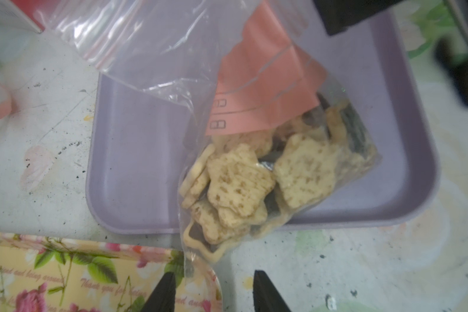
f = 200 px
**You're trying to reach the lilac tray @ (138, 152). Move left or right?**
left

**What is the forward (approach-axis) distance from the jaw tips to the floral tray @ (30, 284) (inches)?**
1.3 inches

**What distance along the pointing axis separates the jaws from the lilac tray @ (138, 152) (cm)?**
8.4 centimeters

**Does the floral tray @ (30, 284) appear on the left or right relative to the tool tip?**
left

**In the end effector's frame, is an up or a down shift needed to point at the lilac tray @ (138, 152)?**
up

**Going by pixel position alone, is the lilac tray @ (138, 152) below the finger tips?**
no

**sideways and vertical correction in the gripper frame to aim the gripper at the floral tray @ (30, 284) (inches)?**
left by 5.4 inches, down by 1.9 inches

